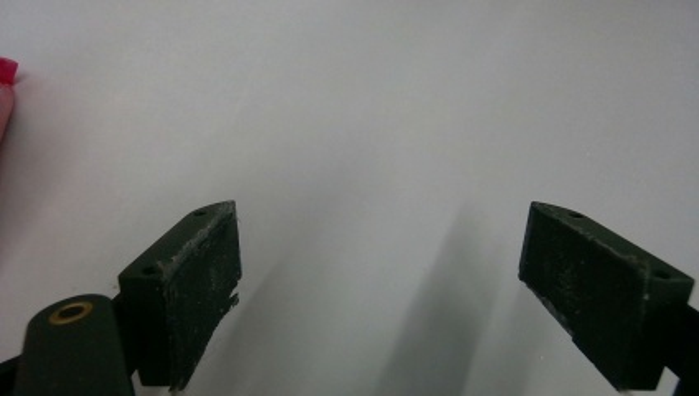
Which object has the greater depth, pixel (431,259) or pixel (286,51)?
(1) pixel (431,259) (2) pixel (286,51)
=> 2
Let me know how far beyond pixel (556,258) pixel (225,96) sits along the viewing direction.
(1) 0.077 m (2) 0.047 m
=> 1
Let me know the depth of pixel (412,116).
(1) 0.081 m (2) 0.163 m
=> 2
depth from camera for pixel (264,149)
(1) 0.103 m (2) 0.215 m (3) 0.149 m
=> 3
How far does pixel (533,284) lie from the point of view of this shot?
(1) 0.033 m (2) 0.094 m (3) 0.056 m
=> 2
